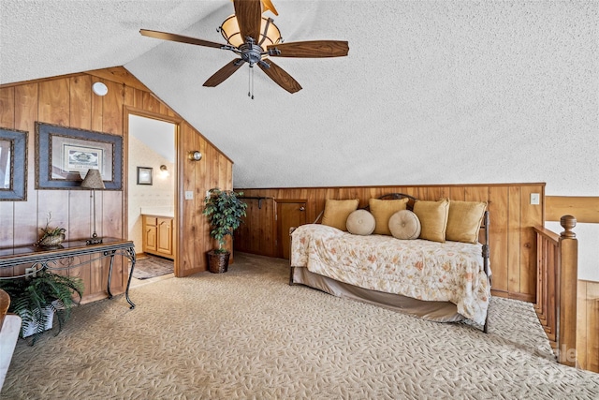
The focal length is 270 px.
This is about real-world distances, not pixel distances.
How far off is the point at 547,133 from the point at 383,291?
2.05 metres

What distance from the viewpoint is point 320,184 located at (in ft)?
13.5

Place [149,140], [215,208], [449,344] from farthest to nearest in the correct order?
1. [149,140]
2. [215,208]
3. [449,344]

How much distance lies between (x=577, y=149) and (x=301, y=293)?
2964mm

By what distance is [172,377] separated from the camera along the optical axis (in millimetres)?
1660

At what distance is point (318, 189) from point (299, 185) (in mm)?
354

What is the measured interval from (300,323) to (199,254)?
2.20m

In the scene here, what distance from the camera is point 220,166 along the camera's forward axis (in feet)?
13.9

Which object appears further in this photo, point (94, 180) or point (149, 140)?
point (149, 140)

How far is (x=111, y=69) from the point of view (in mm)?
2938

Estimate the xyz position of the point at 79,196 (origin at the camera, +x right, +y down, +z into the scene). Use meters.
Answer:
(-2.26, -0.04, 2.78)

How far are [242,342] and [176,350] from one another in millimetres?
465

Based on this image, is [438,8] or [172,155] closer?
[438,8]

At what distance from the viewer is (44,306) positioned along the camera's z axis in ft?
7.02

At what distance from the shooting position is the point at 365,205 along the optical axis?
374cm

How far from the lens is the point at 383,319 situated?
2.43 metres

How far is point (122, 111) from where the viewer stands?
3.08m

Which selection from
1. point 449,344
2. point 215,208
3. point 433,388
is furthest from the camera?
point 215,208

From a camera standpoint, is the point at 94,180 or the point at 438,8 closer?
the point at 438,8

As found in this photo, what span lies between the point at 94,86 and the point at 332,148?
2.67 m

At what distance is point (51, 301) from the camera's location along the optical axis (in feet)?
7.20

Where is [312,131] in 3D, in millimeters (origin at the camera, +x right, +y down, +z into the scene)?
(151, -816, 3229)

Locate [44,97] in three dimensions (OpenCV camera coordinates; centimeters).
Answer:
(-238, -95, 252)
